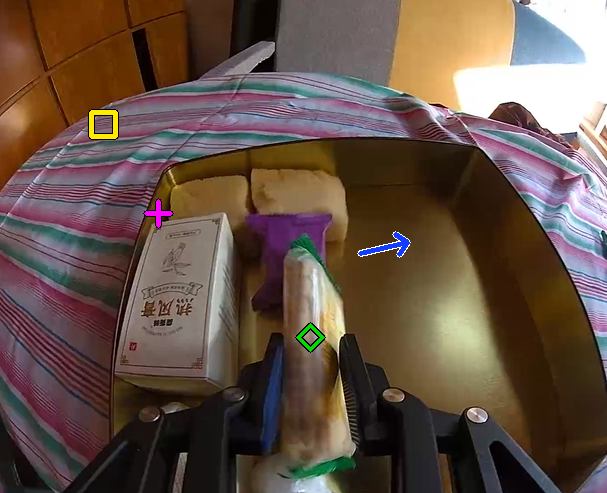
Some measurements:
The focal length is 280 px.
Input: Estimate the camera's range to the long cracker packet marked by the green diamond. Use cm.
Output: 10.8cm.
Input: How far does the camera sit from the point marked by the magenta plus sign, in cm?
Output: 17.8cm.
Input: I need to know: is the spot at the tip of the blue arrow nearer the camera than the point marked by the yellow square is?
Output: Yes.
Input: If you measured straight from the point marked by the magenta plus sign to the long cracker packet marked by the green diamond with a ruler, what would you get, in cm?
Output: 14.1cm.
